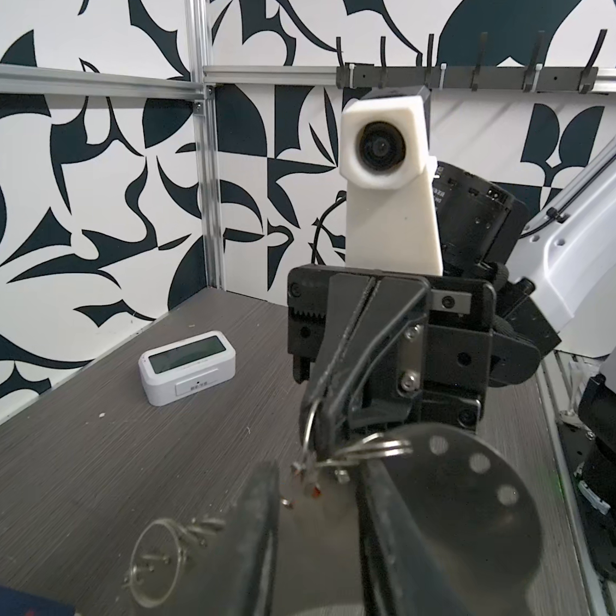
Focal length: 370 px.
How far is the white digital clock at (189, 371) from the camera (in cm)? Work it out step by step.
Real span ≈ 8.4 cm
Edge pixels: (179, 340), (197, 392)
Span in the image = √((197 - 179)² + (392 - 340)²) = 55 px
Depth = focal length · real span / span in the image = 370 · 8.4 / 55 = 56.5 cm
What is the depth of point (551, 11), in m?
0.545
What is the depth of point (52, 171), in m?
0.545
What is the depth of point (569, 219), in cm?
26.1
